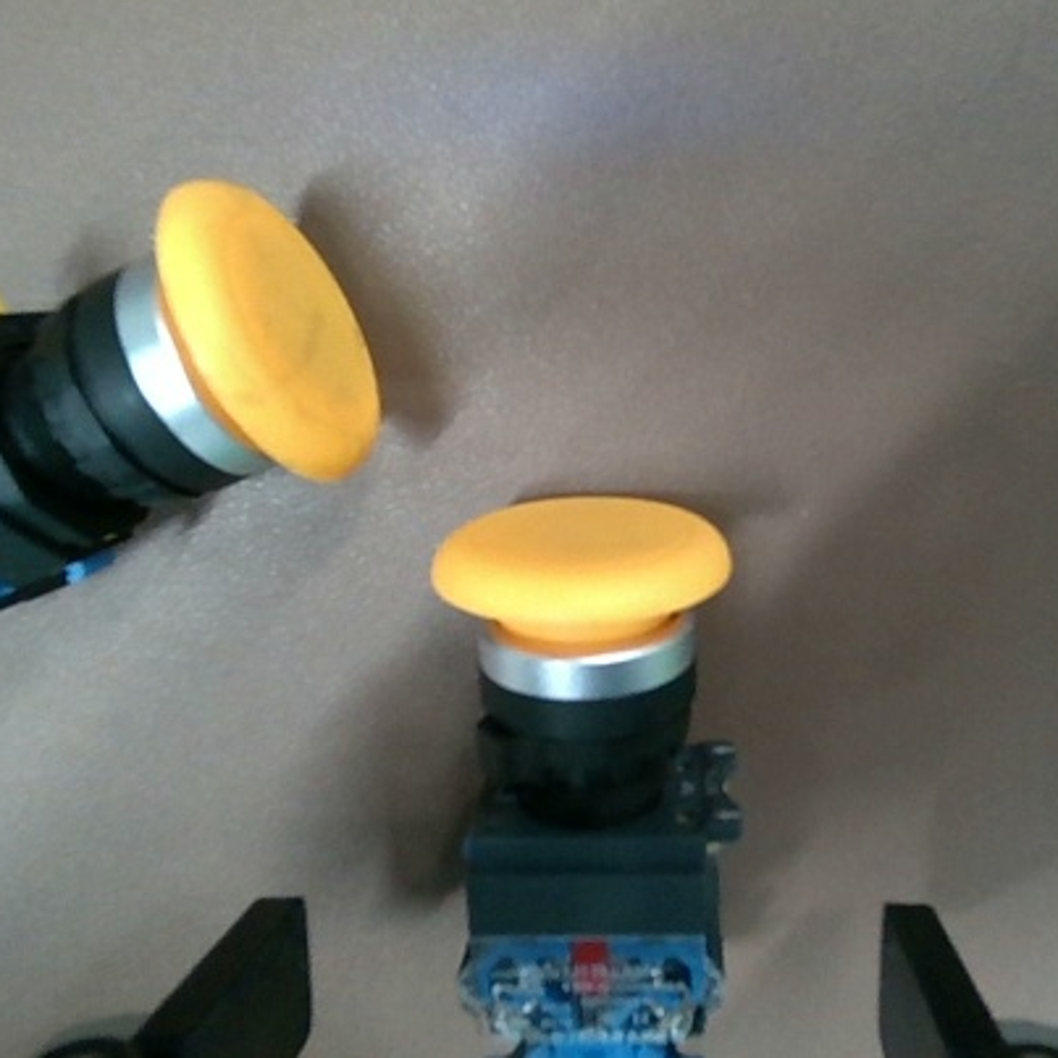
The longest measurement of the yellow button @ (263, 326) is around 37mm.
